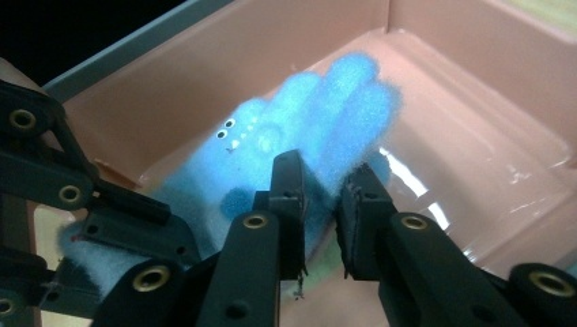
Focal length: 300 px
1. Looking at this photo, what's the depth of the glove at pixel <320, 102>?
8.9 cm
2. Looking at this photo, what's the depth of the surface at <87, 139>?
18.0 cm
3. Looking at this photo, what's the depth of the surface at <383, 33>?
23.5 cm
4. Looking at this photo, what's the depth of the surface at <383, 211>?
7.5 cm
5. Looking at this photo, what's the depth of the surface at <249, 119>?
11.7 cm
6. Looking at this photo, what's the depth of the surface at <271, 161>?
10.0 cm
